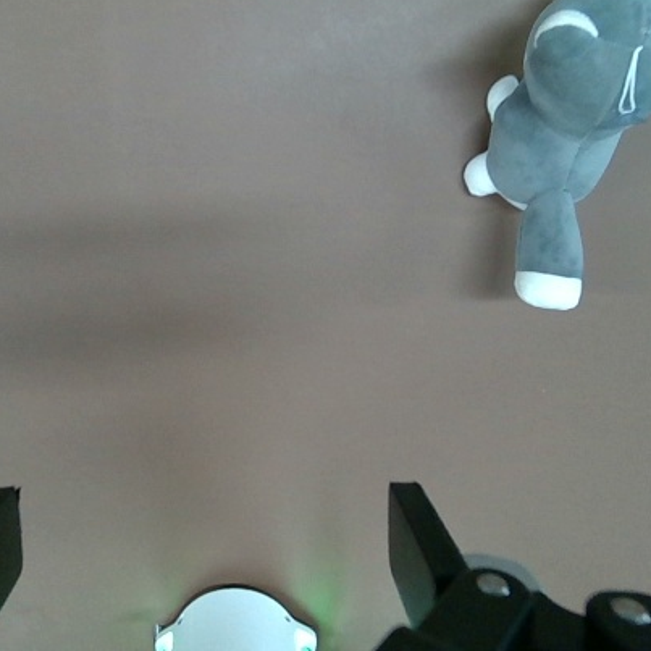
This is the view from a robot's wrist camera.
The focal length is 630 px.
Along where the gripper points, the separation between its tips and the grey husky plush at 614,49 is 11 in.
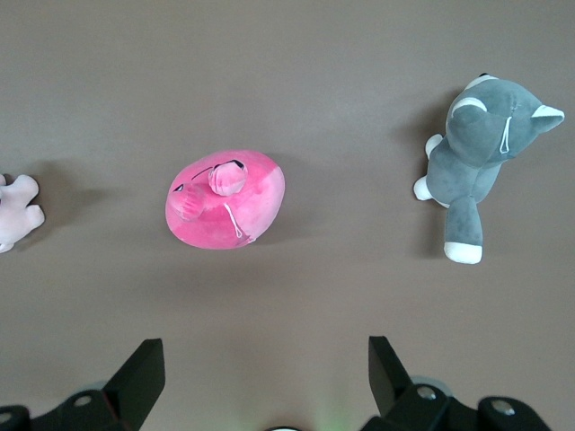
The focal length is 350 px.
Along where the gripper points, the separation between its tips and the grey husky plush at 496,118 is 11 in.
